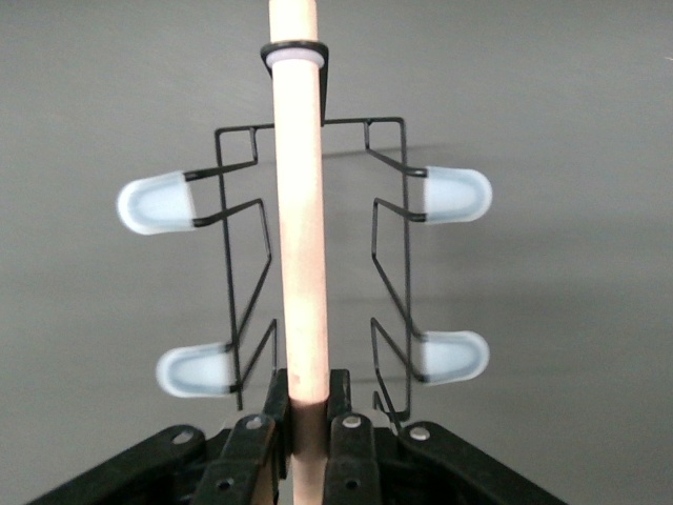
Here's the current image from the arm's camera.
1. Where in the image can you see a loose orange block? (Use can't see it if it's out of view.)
can't see it
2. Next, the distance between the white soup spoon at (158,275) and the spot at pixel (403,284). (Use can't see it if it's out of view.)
can't see it
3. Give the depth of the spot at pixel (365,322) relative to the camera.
~433 millimeters
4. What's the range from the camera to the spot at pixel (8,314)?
~467 millimeters
